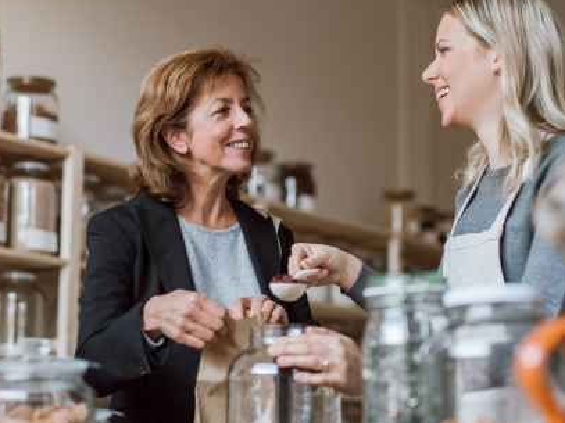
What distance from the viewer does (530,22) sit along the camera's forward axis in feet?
4.79

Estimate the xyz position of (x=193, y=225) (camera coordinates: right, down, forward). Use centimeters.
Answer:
(-19, 3, 182)

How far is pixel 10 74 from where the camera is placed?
9.73 feet

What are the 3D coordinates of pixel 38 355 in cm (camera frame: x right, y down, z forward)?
(-28, 17, 98)

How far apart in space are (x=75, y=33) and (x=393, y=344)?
2635 millimetres

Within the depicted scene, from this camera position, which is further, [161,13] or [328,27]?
[328,27]

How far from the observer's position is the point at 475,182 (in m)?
1.59

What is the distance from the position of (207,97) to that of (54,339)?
112 centimetres

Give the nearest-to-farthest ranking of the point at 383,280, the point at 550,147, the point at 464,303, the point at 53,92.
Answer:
the point at 464,303 → the point at 383,280 → the point at 550,147 → the point at 53,92

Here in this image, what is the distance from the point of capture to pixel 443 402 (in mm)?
768

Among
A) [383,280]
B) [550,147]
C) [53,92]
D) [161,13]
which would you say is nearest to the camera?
[383,280]

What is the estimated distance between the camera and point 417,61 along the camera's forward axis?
15.9 feet

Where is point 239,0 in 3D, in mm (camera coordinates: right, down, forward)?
(-196, -967, 3906)

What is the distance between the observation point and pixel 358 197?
4408mm

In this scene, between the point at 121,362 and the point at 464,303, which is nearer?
the point at 464,303

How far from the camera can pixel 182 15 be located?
3.64 metres

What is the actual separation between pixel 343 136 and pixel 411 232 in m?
0.63

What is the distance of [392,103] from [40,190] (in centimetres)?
257

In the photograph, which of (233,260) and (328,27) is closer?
(233,260)

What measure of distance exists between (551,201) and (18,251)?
2.15m

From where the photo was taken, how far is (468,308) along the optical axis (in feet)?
2.44

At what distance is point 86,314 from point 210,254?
347 millimetres

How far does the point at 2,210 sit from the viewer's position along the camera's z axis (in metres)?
2.56
